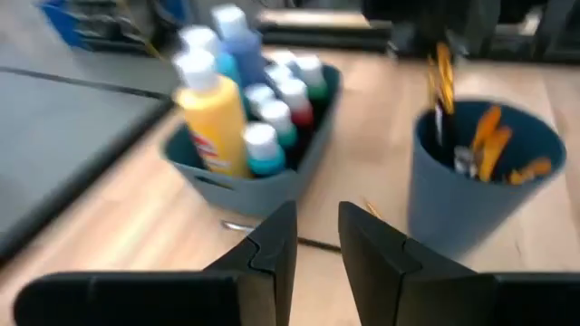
Q1. Compute the lateral displacement of the taller yellow bottle at [213, 122] from the center of the fingertips. Use meters.
A1. 0.074 left

Q2. How should I move, left or right, to get my gripper in line with the taller blue bottle at [237, 45]?
A2. left

Q3. Moving forward 0.18 metres along where it's aimed, does the hand stay short of the taller yellow bottle at [213, 122]? True or false?
A3. false

Q4. depth of the taller blue bottle at [237, 45]
Use meters.
A4. 0.292

